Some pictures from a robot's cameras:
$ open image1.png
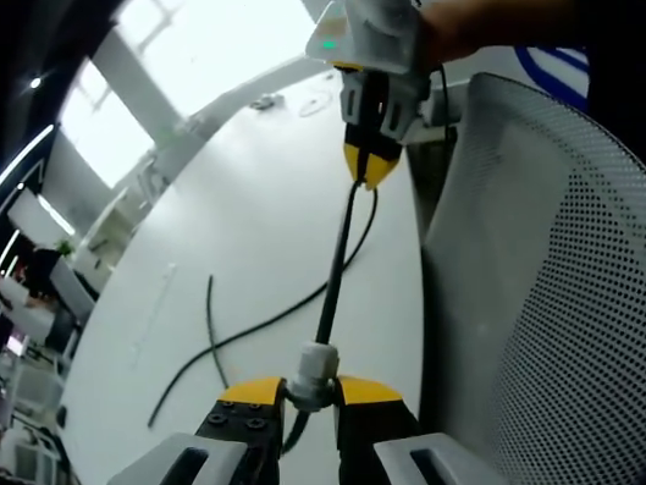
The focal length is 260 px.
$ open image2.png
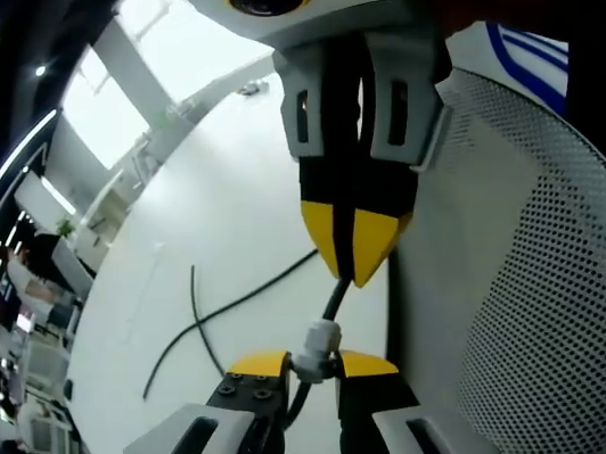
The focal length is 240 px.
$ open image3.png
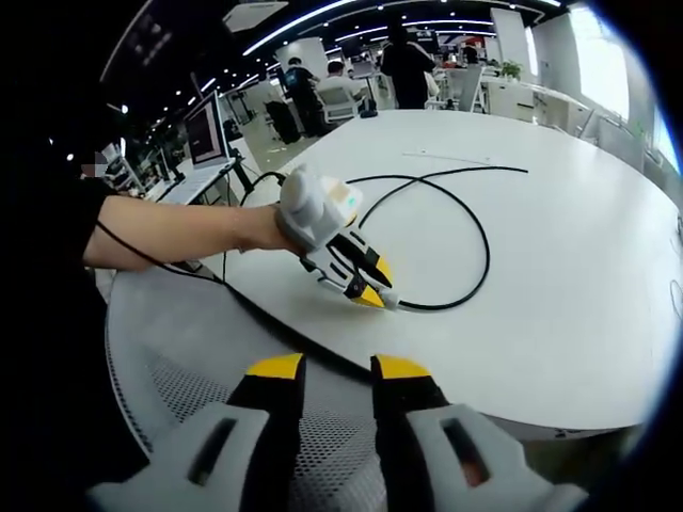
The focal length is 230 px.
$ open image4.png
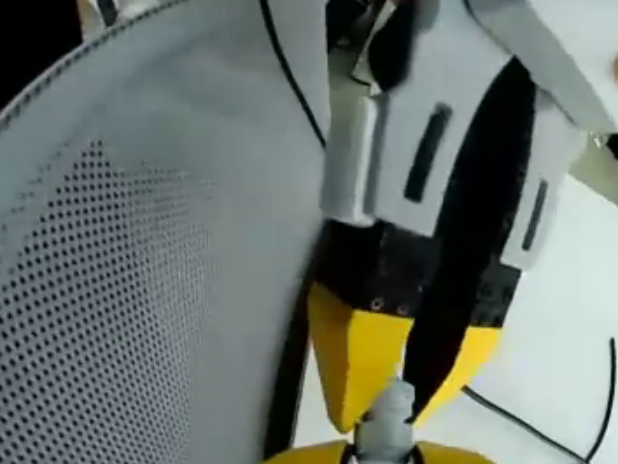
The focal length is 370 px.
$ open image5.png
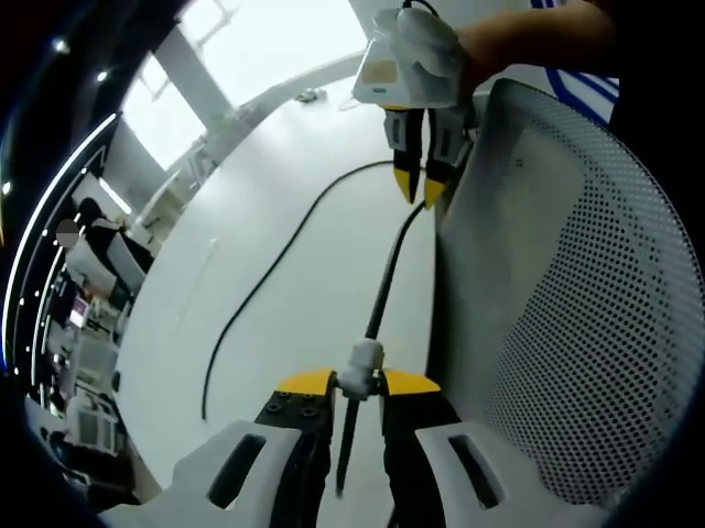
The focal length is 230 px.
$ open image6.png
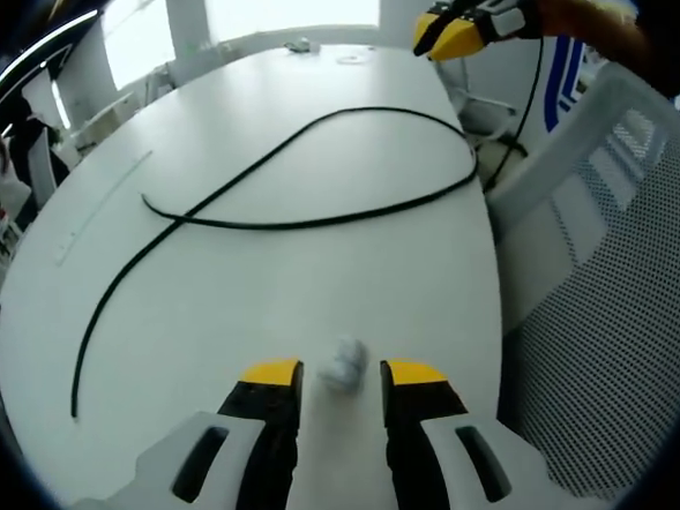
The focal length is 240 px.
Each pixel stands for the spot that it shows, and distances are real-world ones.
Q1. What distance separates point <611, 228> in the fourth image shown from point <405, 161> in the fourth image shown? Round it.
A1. 71 centimeters

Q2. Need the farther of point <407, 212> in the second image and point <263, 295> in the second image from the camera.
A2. Point <263, 295> in the second image

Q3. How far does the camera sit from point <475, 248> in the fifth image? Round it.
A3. 22 centimeters

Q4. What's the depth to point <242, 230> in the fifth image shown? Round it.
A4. 53 centimeters

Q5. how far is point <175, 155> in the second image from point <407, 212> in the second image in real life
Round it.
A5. 142 centimeters

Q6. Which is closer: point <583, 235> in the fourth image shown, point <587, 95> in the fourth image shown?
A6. Point <587, 95> in the fourth image shown

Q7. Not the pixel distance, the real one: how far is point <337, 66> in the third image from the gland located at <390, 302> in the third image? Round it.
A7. 272 centimeters

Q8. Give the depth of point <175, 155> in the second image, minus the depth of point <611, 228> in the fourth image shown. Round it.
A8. 67 centimeters

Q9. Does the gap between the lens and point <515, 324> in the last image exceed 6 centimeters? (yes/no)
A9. Yes

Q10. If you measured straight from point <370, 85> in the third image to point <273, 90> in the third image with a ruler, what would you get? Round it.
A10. 169 centimeters

